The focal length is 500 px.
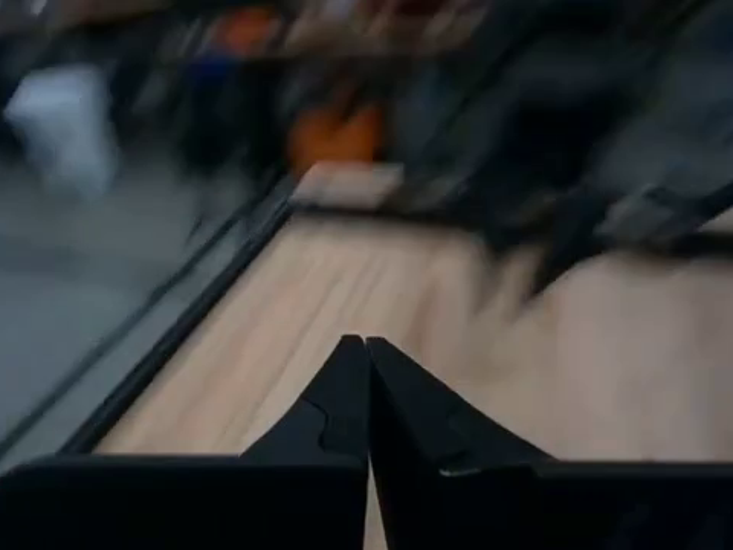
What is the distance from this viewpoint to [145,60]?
3.46 metres

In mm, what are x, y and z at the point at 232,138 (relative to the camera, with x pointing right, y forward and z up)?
(-854, 3102, 871)

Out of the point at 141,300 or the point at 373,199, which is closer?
the point at 373,199

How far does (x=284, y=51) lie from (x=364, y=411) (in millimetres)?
3155

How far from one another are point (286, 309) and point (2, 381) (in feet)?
6.04

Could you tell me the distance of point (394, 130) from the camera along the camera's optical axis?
2.74 meters

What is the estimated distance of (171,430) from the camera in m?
0.46

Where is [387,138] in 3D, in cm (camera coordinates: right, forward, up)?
(10.6, 270.2, 73.9)

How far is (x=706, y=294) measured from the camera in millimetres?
585

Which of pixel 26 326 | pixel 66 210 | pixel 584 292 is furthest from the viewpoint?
pixel 66 210

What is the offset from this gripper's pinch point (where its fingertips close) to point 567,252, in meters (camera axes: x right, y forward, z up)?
(0.111, 0.178, 0.033)

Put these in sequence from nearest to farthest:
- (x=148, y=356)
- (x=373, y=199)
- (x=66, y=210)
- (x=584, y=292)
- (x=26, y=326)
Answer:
(x=148, y=356)
(x=584, y=292)
(x=373, y=199)
(x=26, y=326)
(x=66, y=210)

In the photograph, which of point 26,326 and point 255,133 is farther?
point 255,133

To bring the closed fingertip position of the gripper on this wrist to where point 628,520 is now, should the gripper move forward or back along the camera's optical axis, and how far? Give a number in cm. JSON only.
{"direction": "back", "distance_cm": 7.2}

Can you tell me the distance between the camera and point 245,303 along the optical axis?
0.62 m

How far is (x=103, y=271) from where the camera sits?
243.5 centimetres

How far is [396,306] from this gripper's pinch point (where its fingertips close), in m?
0.49

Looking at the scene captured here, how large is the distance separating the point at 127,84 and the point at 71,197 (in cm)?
98.7

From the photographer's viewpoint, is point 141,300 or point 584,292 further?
point 141,300

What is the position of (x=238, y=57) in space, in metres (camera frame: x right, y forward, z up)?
(-0.767, 2.916, 1.305)

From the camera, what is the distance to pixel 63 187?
130.94 inches

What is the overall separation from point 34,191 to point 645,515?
4082 mm

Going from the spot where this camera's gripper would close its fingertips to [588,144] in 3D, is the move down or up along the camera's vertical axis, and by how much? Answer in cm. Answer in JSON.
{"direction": "up", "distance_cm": 9.3}

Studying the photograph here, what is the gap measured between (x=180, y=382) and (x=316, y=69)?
278.8 centimetres

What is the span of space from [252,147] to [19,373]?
1.88 m

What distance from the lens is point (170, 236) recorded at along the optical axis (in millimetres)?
2662

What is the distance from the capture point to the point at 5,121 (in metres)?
3.57
